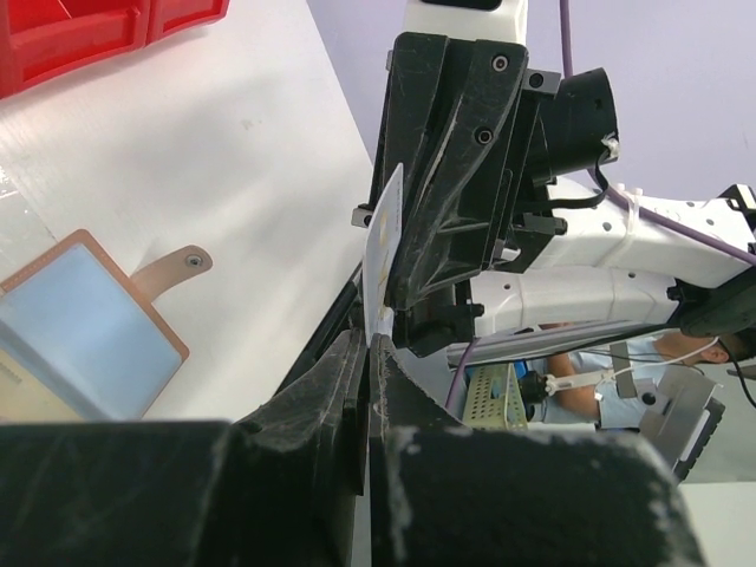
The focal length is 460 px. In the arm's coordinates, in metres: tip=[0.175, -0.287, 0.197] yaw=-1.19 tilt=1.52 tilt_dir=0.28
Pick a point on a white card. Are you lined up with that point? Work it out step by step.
White card: pixel (386, 245)
Spot straight below the gripper: (30, 409)
Error right in the image ≈ -0.011 m, after correcting for the viewing angle (in raw pixels, the point is right of the landing spot)
Error up in the image ≈ 0.027 m
Image right, in the arm's axes = (cos(yaw), sin(yaw)) = (cos(-1.19), sin(-1.19)) = (0.372, -0.928)
Image up, in the arm's axes = (-sin(yaw), cos(yaw)) = (0.928, 0.372)
Move = error right × image right + error up × image up = -0.011 × (0.372, -0.928) + 0.027 × (0.928, 0.372) = (0.021, 0.020) m
New position = tip + move = (0.175, -0.287) + (0.021, 0.020) = (0.196, -0.267) m
Length of the move = √(0.021² + 0.020²) = 0.029 m
Lined up (within 0.02 m)? 0.029 ≥ 0.02, so no
